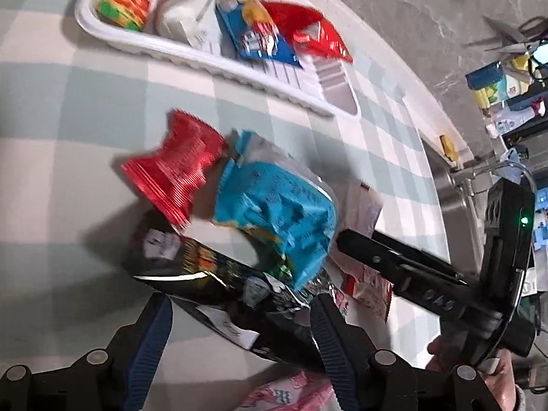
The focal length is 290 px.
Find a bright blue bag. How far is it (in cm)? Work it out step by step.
Pixel: (277, 215)
Opposite edges: (225, 165), (329, 251)
Apparent size = √((329 − 225)² + (251 − 165)²) = 135 px
Real size ≈ 9.4 cm
Depth = focal length × real size / apparent size = 290 × 9.4 / 135 = 20.2 cm
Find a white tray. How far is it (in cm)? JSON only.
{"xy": [325, 103], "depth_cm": 28.4}
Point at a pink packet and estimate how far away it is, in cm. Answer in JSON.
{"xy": [274, 405], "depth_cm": 17.4}
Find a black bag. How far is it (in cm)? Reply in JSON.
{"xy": [230, 295], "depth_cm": 15.0}
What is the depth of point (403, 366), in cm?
6.7
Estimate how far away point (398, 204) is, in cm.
41.4
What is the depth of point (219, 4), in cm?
26.0
